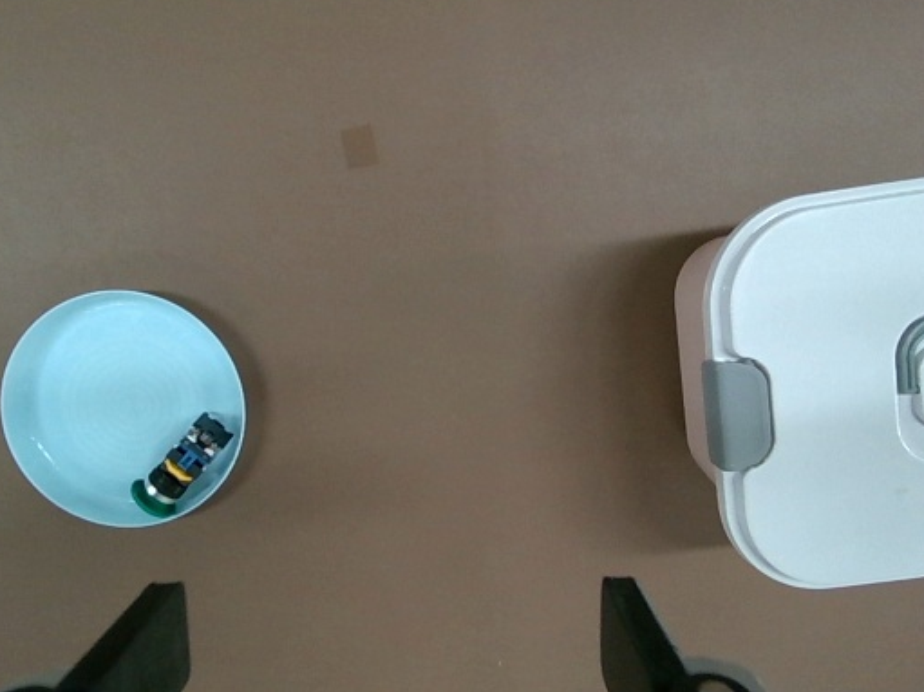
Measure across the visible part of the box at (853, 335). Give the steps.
Real size ≈ 23.2 cm
Edges: (842, 191), (873, 581)
Size in the image = √((873 − 842)² + (581 − 191)²) = 391 px
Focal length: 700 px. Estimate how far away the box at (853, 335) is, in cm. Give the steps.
Distance = focal length × real size ÷ size in the image = 700 × 23.2 ÷ 391 = 41.5 cm
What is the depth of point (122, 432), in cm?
55.0
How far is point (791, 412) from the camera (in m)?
0.400
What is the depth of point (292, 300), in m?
0.542
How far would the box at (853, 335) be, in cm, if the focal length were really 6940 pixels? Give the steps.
Distance = focal length × real size ÷ size in the image = 6940 × 23.2 ÷ 391 = 411.8 cm
